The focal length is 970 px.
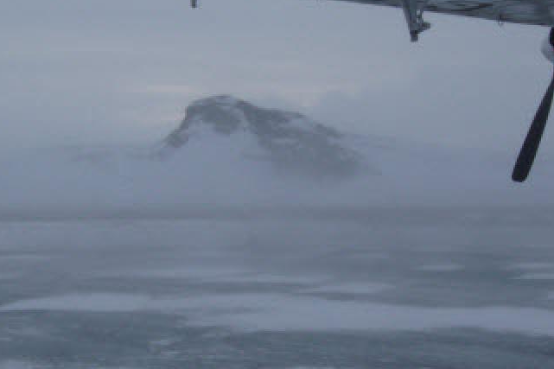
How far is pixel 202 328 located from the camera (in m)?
14.3

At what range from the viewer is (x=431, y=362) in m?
11.9

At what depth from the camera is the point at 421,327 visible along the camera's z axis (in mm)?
14533

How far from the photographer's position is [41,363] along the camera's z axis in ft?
38.1

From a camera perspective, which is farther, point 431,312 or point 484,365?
point 431,312

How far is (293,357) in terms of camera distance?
39.7 feet

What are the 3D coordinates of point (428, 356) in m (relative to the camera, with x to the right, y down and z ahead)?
(1.86, 2.12, 12.25)

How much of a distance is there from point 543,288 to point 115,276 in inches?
352

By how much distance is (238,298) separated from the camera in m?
17.8

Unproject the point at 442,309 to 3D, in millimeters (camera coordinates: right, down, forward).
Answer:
(2738, 2076, 16461)

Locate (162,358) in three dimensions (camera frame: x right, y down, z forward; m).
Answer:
(-1.41, 2.13, 12.02)

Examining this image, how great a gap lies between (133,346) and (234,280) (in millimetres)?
8206

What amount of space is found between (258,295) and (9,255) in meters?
10.9

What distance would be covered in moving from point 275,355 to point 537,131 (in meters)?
4.23

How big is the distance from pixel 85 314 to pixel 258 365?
16.7 feet

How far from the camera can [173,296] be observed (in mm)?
18037

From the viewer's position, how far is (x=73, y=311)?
16.0 meters

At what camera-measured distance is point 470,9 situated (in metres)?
9.59

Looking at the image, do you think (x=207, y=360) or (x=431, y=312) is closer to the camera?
(x=207, y=360)

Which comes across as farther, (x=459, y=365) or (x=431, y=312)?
(x=431, y=312)

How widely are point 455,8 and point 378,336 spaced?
5672 mm
